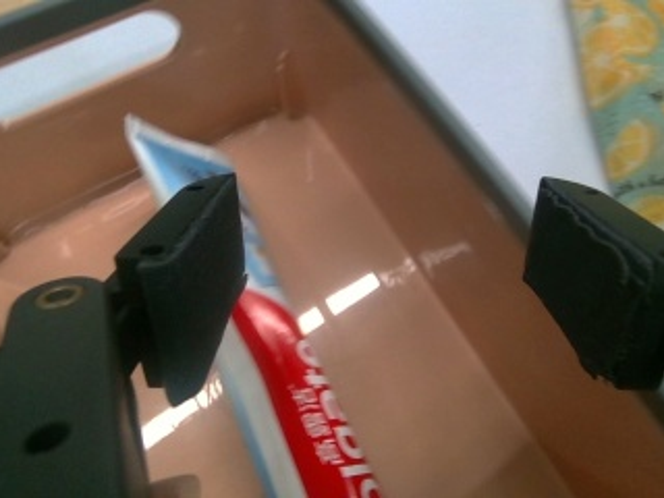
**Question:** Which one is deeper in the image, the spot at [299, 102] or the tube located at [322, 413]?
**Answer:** The spot at [299, 102]

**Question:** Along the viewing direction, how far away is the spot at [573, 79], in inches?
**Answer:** 9.5 inches

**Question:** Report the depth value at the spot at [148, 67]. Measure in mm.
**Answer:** 191 millimetres

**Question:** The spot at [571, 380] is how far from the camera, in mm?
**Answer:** 139 millimetres

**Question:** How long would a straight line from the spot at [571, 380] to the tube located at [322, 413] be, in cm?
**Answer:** 8.0 centimetres

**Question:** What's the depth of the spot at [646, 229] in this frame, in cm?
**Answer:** 8.0 centimetres

